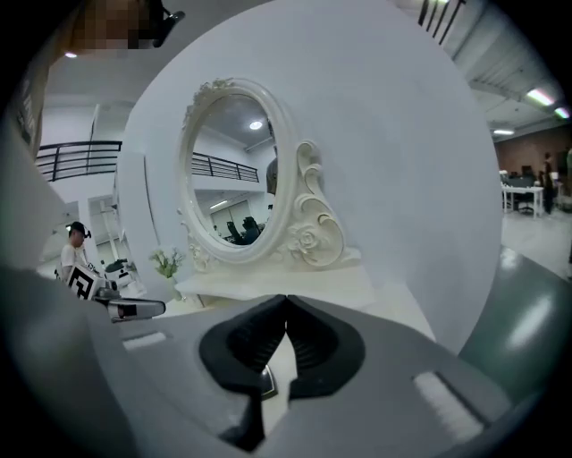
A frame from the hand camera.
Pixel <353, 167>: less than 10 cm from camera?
No.

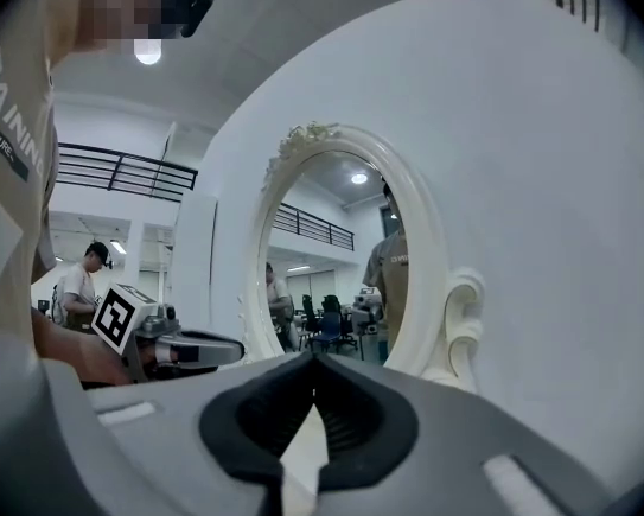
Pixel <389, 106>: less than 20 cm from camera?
No.

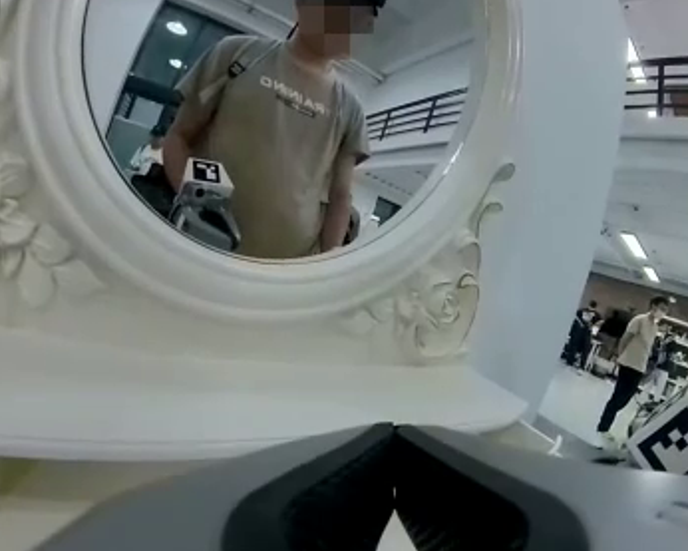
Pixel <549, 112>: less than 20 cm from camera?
No.

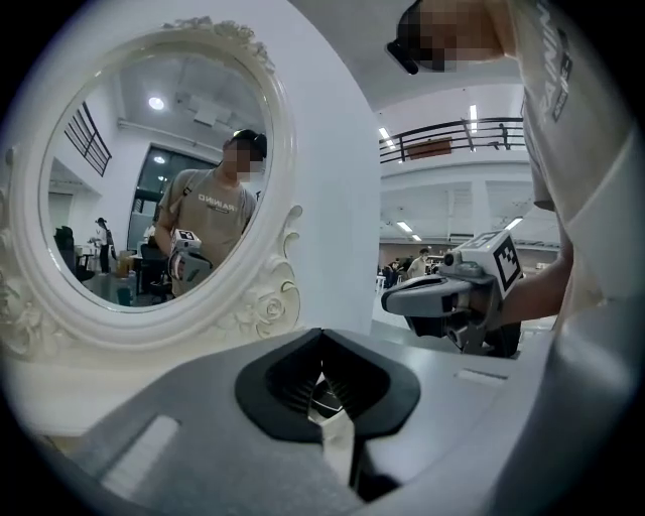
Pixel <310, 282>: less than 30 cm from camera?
No.

